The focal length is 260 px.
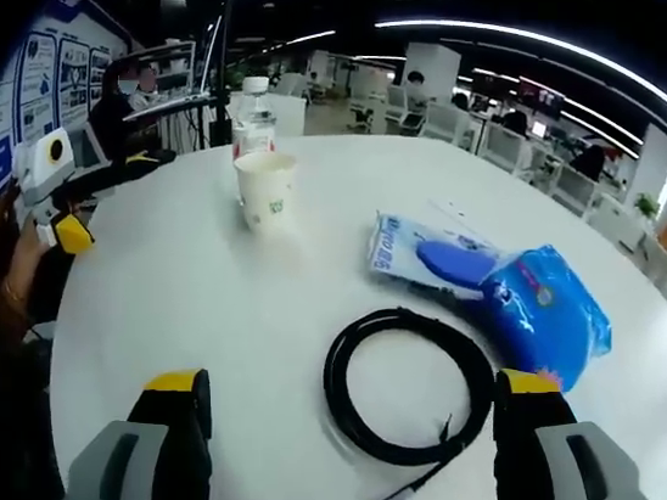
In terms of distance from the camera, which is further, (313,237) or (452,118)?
(452,118)

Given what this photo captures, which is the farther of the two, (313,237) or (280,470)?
(313,237)

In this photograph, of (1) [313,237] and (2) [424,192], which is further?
(2) [424,192]

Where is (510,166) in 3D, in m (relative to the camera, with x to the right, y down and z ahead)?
(1.671, -0.828, 1.962)

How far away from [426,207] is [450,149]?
0.653 metres

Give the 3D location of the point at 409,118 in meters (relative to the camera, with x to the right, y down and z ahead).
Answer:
(1.039, -1.864, 3.205)

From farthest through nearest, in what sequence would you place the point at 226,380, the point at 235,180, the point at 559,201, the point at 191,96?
the point at 559,201, the point at 191,96, the point at 235,180, the point at 226,380

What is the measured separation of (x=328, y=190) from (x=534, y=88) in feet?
11.247

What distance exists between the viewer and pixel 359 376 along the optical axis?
0.175 m

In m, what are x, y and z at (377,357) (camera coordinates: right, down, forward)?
(0.034, 0.084, 0.189)

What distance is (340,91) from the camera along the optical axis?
4822 millimetres

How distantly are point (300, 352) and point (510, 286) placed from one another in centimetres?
18.7

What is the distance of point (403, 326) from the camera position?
0.207m

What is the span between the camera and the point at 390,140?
801 millimetres

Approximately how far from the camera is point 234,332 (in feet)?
0.635

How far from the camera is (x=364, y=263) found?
0.915ft

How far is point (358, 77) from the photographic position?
458.1cm

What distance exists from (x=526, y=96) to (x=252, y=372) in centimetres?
368.2

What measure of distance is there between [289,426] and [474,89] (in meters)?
4.185

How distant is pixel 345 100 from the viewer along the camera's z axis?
4881 mm

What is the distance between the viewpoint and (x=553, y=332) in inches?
5.70

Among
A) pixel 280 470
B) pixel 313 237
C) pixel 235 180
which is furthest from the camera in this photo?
pixel 235 180

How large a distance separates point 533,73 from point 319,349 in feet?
19.202
